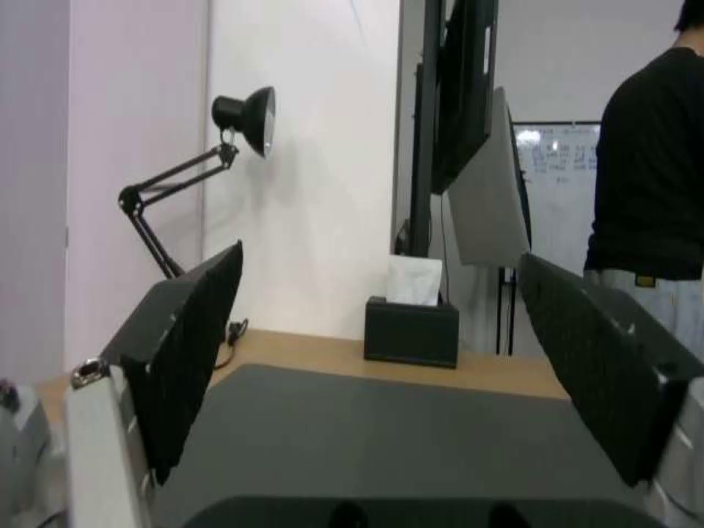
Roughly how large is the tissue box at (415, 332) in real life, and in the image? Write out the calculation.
Actual size ≈ 19.7 cm
Endpoints: (365, 327), (458, 337)
Size in pixels = √((458 − 365)² + (337 − 327)²) = 94 px
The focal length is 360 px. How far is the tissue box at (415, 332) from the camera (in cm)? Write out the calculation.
Depth = focal length × actual size / size in pixels = 360 × 19.7 / 94 = 75.4 cm
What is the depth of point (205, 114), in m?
1.002
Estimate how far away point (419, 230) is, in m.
1.043
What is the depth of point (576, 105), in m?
2.705
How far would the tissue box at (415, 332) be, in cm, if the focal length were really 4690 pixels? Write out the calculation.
Depth = focal length × actual size / size in pixels = 4690 × 19.7 / 94 = 982.9 cm
